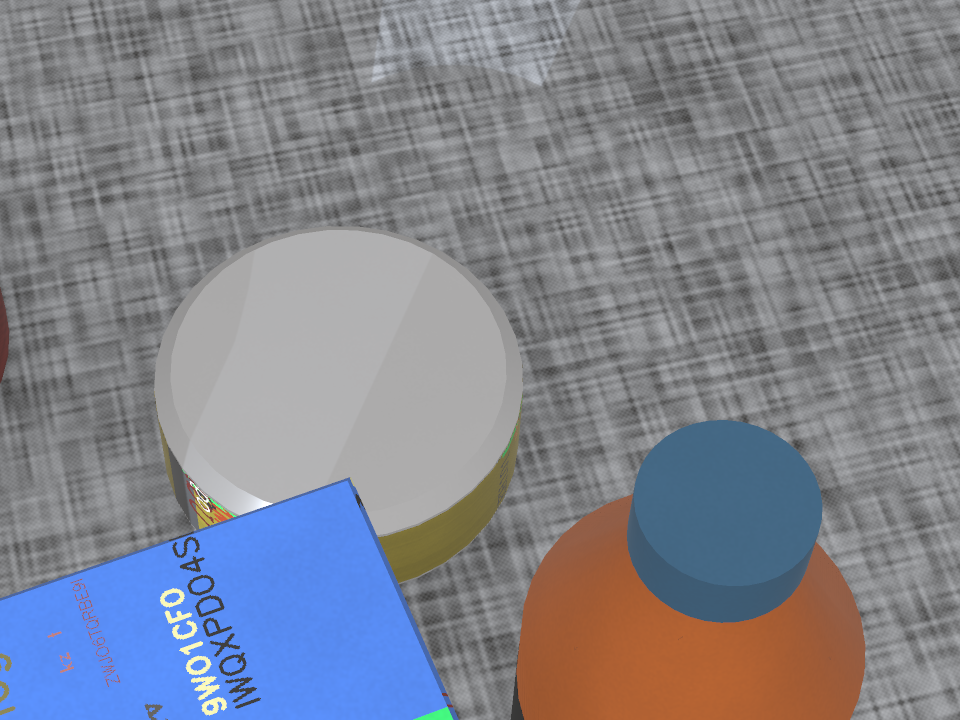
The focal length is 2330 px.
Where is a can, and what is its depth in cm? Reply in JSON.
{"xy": [344, 388], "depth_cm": 53.2}
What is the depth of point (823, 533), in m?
0.556
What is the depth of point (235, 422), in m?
0.526
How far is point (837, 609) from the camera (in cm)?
40.2
